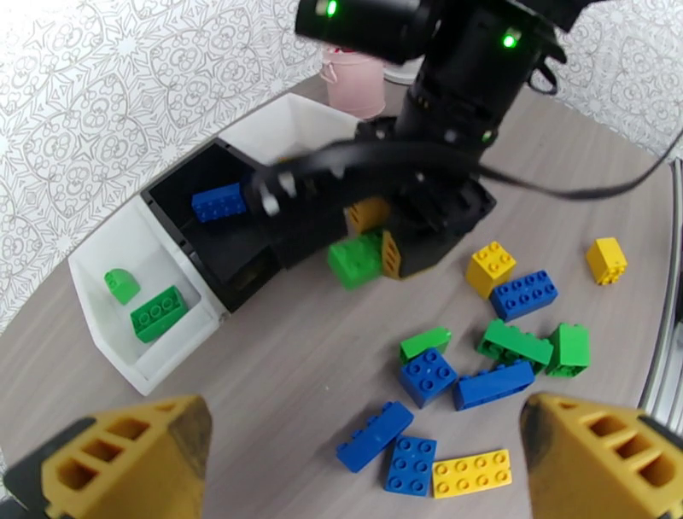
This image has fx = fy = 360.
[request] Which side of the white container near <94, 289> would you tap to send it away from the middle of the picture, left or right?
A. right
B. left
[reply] A. right
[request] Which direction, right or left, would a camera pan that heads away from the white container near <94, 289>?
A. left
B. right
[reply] B. right
